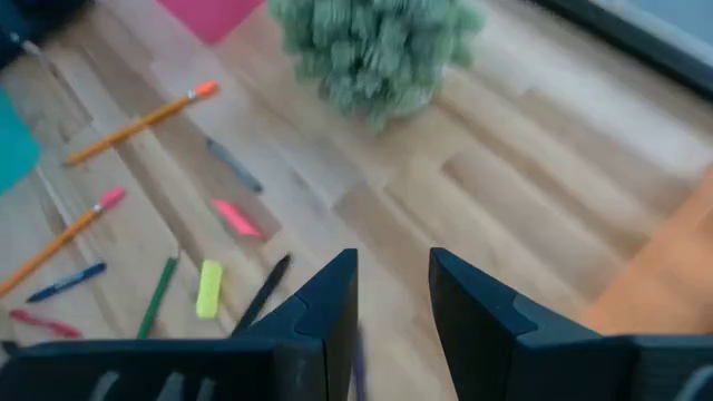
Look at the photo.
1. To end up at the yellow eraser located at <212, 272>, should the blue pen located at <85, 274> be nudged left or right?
right
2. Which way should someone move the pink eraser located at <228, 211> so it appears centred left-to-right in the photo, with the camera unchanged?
right
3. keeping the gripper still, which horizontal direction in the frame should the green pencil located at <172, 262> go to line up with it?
right
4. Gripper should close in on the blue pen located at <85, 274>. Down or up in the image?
down
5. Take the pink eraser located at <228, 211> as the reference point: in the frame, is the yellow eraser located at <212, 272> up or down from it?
down
